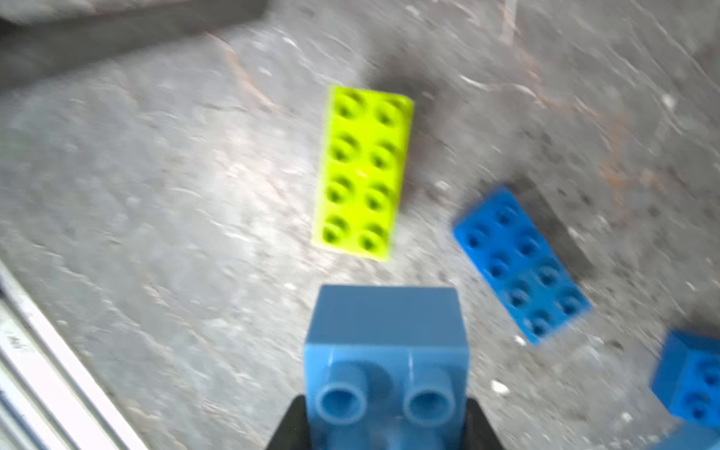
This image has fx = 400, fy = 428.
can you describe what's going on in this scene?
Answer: a few toy building bricks, blue ones and a lime-green one, are on a grey, marbled-looking surface. one blue brick is up close at the bottom of the view, with dark gripper parts on either side of it. there are some pale, shiny strips in the lower left corner and a dark blurry shape at the top left.
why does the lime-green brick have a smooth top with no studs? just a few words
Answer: it isn't smooth, it has studs
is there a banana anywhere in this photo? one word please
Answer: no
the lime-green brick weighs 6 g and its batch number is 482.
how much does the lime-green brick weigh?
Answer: the lime-green brick weighs 6 g.
the depth at the light-blue oblong plastic brick near [383, 324]? A rough figure will do.
Answer: 9cm.
Please determine whether point [689, 342] is closer to the camera than point [562, 381]. True or false?
Answer: True.
